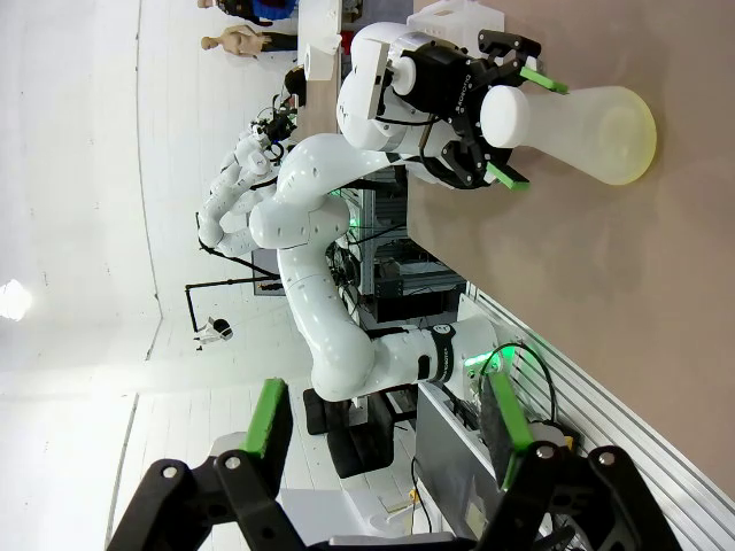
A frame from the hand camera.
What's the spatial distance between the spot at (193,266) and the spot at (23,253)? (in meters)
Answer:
2.21 m
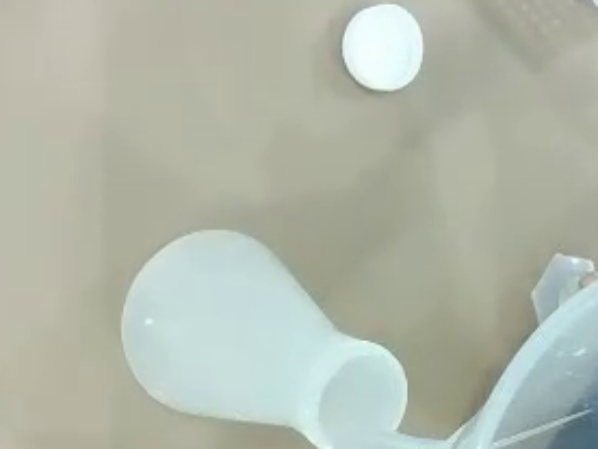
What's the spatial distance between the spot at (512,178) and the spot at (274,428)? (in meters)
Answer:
0.24 m
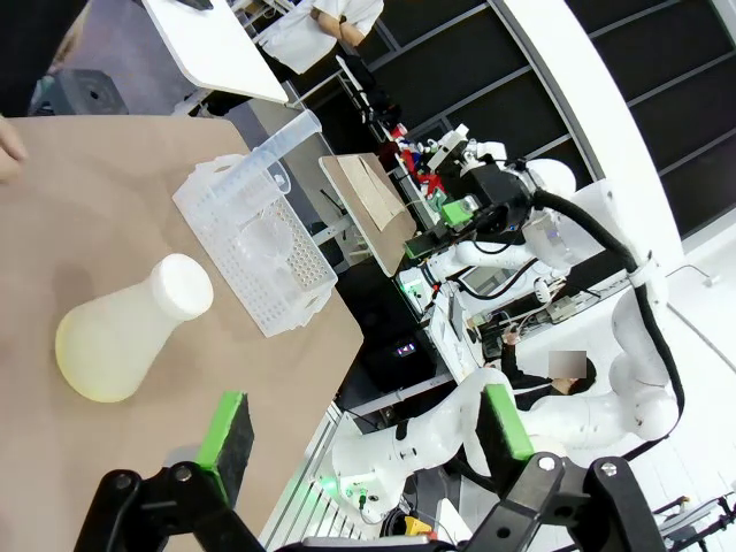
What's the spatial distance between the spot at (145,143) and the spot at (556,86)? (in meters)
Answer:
4.34 m
